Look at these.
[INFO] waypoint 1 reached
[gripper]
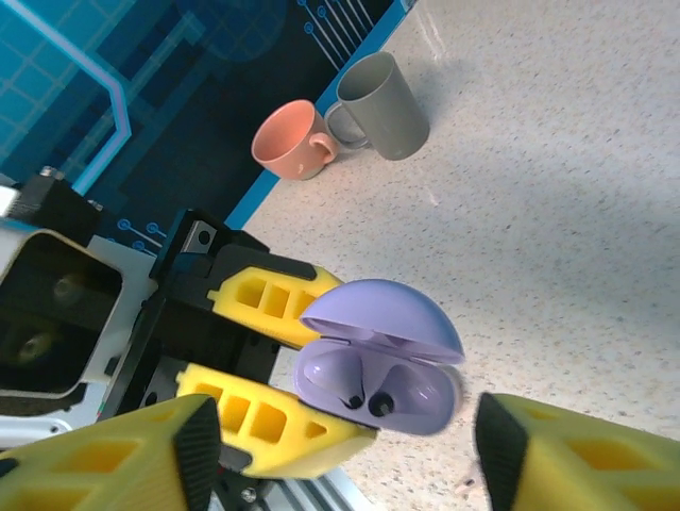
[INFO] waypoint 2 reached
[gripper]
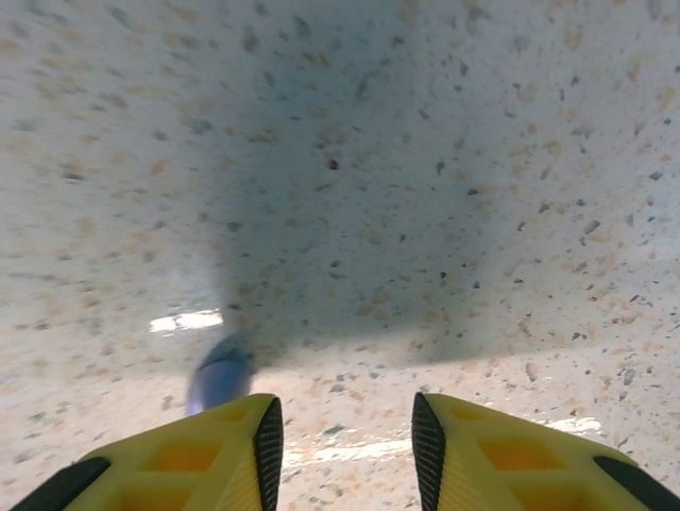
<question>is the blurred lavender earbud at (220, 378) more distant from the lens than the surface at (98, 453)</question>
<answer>yes</answer>
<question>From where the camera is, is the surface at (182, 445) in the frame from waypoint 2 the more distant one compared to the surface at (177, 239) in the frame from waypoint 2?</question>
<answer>no</answer>
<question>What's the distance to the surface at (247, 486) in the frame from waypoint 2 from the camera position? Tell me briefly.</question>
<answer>Depth: 6.6 centimeters.</answer>
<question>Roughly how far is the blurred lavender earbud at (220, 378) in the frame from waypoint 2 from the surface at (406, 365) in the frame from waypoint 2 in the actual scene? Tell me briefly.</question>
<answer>That's roughly 4.6 centimeters.</answer>
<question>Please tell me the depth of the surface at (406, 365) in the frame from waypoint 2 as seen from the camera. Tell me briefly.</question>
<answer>10.5 centimeters.</answer>
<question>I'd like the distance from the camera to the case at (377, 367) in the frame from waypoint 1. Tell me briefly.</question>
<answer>Looks like 11.9 centimeters.</answer>
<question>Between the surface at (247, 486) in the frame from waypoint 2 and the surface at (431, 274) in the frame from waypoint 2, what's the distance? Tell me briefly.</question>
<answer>Estimated: 5.7 centimeters.</answer>
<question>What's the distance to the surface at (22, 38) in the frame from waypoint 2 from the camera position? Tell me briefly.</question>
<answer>Roughly 7.5 centimeters.</answer>
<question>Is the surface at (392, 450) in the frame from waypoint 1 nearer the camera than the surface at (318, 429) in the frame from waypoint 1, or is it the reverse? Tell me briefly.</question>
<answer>It's the surface at (318, 429) in the frame from waypoint 1.</answer>
